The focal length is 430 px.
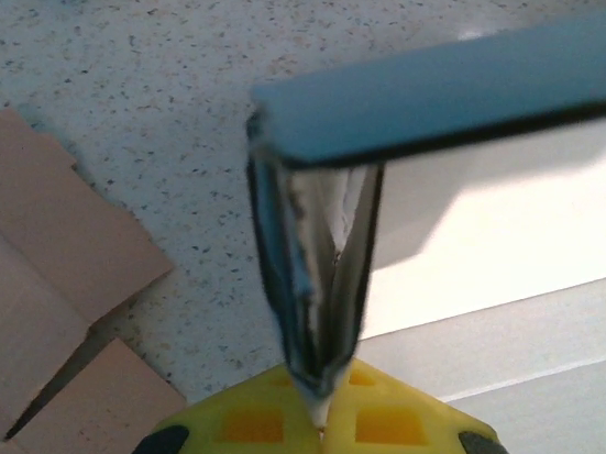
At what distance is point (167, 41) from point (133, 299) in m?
0.122

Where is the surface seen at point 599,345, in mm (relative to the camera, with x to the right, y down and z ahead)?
(110, 44, 153)

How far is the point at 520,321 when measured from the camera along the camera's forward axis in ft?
0.517

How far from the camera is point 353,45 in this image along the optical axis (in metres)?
0.198

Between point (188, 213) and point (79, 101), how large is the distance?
0.254 ft

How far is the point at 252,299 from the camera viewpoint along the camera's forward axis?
16.4 cm

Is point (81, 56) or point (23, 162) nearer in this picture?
point (23, 162)

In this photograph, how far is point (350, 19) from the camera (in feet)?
0.667

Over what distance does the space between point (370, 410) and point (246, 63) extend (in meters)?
0.170

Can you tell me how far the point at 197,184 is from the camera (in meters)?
0.180

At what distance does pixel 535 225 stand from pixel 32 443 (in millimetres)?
195

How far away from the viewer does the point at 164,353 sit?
15.9 cm

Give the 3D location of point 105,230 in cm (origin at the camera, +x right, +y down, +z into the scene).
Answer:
(-7.5, 0.1, 16.5)

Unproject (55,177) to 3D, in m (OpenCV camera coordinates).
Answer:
(-0.097, -0.019, 0.169)

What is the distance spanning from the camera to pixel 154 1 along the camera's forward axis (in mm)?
212

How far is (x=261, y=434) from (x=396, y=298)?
9.8cm

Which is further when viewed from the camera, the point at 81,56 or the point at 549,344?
the point at 81,56

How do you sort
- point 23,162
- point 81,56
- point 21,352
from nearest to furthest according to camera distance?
point 21,352 < point 23,162 < point 81,56

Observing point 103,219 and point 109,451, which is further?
point 103,219

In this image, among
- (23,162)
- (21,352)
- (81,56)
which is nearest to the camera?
(21,352)

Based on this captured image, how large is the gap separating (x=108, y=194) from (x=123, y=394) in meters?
0.080

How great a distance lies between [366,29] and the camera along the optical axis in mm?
201

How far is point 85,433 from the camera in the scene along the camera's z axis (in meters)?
0.146
